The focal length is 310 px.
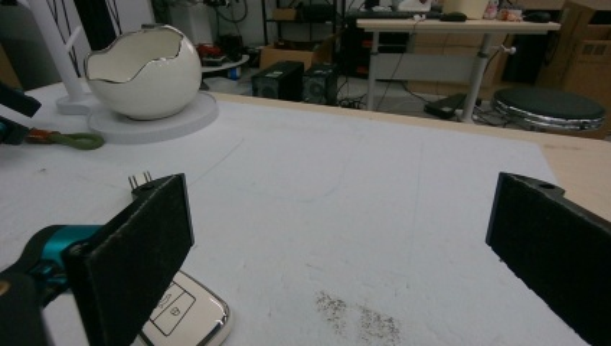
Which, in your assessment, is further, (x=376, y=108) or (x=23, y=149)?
(x=376, y=108)

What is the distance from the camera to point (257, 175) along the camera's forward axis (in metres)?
0.308

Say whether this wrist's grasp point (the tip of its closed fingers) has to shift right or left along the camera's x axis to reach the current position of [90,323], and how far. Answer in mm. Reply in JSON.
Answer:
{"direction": "left", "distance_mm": 47}

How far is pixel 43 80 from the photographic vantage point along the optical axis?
6.536ft

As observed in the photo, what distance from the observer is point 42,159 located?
0.343 metres

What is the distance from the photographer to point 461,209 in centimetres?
25.7

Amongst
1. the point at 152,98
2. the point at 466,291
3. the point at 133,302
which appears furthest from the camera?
the point at 152,98

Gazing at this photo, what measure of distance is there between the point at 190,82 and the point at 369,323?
1.122 ft

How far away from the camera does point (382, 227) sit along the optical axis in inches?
9.54

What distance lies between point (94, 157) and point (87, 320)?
13.87 inches

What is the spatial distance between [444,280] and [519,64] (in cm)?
250.4

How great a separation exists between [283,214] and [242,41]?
3.138 m

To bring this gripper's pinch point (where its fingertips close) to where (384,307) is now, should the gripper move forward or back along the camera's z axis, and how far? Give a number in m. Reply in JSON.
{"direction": "forward", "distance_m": 0.071}

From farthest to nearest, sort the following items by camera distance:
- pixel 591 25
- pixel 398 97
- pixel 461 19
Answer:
pixel 398 97
pixel 591 25
pixel 461 19

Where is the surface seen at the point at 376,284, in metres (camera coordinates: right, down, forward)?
(0.045, 0.071, 0.198)

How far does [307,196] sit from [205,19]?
2882 mm

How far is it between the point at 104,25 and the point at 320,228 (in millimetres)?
1272

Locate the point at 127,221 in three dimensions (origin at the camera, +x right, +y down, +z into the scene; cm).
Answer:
(-3.6, 1.0, 6.4)

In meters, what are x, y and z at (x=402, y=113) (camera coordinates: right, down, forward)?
(0.654, -0.398, 2.108)

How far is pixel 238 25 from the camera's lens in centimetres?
300.1

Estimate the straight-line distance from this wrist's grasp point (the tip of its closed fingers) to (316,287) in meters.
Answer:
0.107

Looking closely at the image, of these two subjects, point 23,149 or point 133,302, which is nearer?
point 133,302

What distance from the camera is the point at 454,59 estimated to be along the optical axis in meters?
1.671

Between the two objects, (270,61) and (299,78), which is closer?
(299,78)

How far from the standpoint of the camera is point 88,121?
39.8 centimetres

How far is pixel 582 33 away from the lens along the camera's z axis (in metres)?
1.654

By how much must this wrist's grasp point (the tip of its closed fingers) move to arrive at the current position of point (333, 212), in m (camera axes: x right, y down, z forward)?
(0.014, 0.027, 0.145)
